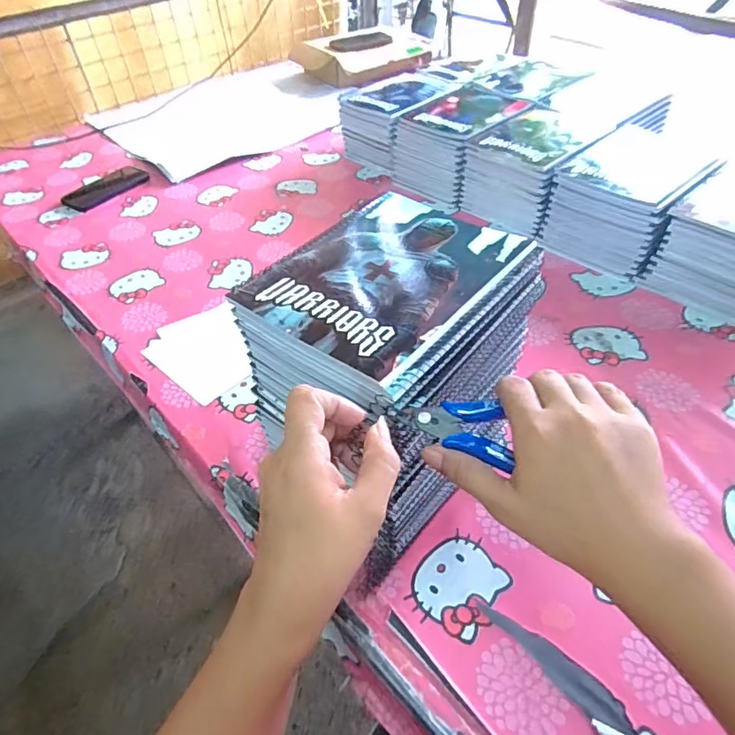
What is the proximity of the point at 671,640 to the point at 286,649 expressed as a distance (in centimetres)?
18.4

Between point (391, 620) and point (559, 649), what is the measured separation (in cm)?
13.5

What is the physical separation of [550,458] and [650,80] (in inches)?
80.47

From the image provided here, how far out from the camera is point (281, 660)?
259mm

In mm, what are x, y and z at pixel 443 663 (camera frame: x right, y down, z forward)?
(60, 234, 408)

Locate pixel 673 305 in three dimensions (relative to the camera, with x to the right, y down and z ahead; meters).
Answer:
(0.415, -0.085, 0.710)

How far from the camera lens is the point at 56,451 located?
66.40 inches

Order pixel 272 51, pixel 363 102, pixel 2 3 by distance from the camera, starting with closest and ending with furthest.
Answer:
1. pixel 363 102
2. pixel 2 3
3. pixel 272 51

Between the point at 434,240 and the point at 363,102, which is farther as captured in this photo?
the point at 363,102

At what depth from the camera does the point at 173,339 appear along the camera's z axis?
0.70 m

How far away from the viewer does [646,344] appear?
2.165 feet

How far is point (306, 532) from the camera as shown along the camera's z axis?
0.25 meters

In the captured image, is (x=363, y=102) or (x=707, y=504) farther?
(x=363, y=102)

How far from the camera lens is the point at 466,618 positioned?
1.414 ft

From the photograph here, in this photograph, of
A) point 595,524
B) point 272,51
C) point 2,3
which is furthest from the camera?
point 272,51

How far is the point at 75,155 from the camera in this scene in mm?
1159

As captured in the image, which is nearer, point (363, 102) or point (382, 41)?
point (363, 102)

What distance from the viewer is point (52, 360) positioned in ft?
5.09

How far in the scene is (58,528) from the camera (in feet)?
4.93

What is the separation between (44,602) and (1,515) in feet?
1.28

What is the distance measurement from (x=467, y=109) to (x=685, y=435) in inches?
26.51

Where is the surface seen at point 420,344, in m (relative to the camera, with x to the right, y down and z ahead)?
(0.034, -0.015, 0.332)

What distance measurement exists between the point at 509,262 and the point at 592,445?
177 millimetres
